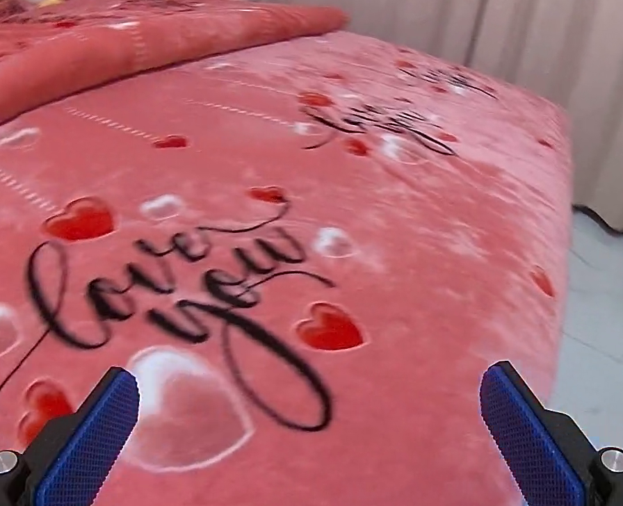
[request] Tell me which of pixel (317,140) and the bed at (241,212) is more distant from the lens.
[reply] Pixel (317,140).
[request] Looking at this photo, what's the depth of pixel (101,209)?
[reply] Approx. 455 mm.
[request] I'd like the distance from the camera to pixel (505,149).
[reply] Approx. 796 mm.
